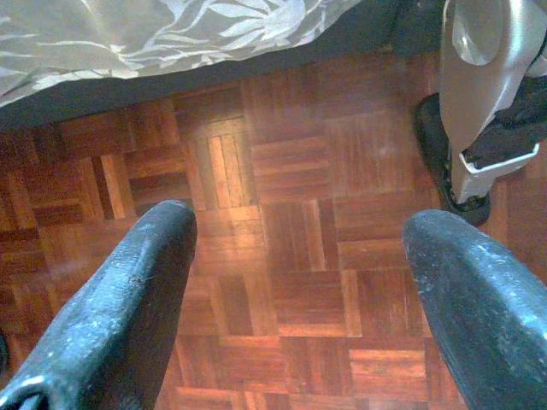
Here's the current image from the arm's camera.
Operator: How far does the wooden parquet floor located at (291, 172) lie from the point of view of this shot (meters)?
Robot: 0.627 m
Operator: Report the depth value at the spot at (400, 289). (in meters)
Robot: 0.624 m
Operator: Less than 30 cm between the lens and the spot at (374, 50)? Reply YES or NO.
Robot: NO
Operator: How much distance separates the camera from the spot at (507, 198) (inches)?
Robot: 21.5 in
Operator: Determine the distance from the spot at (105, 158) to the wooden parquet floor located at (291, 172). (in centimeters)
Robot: 38.4 cm
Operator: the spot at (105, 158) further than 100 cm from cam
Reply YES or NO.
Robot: NO
